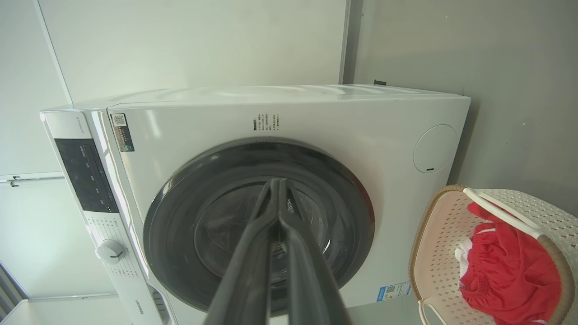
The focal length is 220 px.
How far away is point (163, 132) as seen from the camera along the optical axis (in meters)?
0.390

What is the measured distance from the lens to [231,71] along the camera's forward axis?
3.137 feet

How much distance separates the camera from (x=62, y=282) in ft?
5.056

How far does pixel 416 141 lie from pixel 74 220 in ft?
6.063

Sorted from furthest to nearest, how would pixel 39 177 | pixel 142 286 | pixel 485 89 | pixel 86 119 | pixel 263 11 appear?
pixel 39 177, pixel 263 11, pixel 142 286, pixel 485 89, pixel 86 119

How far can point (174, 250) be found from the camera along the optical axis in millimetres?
464

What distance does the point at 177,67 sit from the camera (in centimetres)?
92.7

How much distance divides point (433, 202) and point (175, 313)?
67.8cm

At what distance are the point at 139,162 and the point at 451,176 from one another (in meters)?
0.688

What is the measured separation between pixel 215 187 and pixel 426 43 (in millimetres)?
654

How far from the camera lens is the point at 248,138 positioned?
15.81 inches

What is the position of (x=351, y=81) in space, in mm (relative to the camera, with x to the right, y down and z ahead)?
(287, -458, 1033)

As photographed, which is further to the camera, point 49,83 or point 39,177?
point 39,177

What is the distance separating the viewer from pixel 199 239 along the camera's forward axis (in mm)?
490

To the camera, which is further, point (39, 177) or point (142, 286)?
point (39, 177)

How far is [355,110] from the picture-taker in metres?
0.425

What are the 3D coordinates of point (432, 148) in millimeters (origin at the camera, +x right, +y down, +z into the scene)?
(309, -70, 481)

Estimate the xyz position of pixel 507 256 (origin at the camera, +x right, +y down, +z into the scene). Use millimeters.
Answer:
(355, 124, 349)

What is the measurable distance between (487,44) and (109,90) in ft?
4.228

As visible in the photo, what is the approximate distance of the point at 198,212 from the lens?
1.493ft

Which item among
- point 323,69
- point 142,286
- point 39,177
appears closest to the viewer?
point 142,286

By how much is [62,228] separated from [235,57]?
151.3cm

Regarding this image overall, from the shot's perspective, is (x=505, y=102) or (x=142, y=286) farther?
(x=142, y=286)
